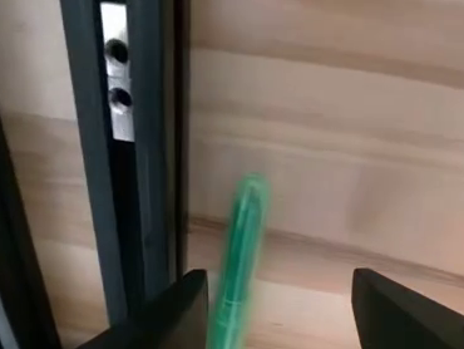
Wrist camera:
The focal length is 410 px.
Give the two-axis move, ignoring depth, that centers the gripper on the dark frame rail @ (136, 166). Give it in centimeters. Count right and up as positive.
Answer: (-3.7, +3.4)
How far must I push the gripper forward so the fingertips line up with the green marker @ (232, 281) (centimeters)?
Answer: 1.2
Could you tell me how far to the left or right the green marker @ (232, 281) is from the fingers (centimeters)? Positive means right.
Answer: -1.4
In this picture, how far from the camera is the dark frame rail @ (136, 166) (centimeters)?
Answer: 9.8
